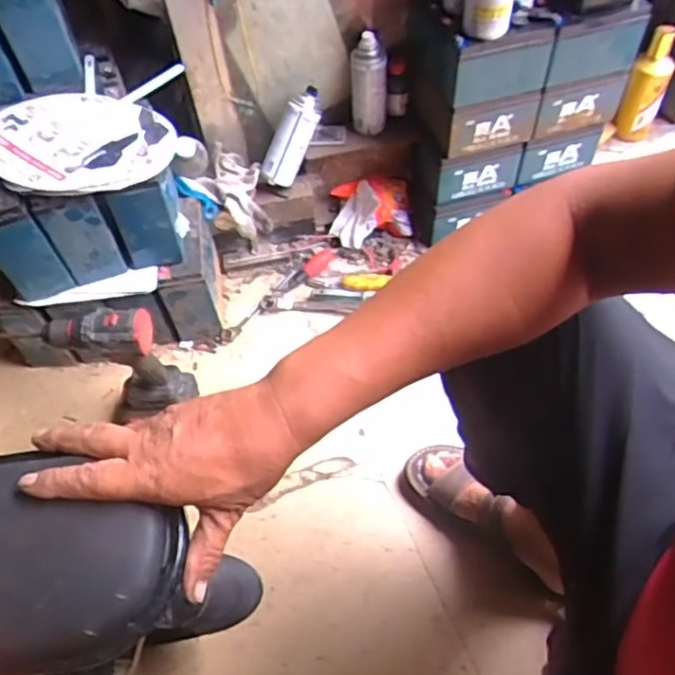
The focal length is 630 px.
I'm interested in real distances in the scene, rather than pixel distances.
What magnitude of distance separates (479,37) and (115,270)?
25.41 inches

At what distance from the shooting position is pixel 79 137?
88.6 centimetres

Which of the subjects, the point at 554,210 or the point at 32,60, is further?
the point at 32,60

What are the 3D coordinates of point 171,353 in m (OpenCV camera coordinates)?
(-0.289, 0.027, 1.097)

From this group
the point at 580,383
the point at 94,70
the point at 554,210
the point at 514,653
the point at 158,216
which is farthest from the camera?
the point at 94,70

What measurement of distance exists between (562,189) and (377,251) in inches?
32.38

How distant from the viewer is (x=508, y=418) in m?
0.500

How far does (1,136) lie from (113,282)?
249 millimetres

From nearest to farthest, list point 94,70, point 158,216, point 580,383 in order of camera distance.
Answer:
point 580,383, point 158,216, point 94,70

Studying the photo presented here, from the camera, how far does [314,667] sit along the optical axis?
0.809 meters

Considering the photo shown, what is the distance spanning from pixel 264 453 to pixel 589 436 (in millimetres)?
253

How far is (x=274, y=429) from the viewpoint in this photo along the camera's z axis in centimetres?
41.3

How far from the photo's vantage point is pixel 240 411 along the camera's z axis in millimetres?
424

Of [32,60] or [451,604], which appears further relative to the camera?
[32,60]

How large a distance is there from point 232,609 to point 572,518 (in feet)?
1.112

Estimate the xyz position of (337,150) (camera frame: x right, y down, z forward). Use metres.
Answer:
(0.001, -0.342, 1.154)

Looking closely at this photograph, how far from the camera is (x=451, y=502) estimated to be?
2.870ft

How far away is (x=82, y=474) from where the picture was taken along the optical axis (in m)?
0.415

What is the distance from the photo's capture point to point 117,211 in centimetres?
88.8

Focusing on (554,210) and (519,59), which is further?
(519,59)

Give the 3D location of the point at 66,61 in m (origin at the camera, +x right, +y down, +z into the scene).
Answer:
(-0.409, -0.417, 0.956)

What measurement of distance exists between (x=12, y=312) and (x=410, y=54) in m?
0.787

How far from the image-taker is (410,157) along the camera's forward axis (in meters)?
1.227
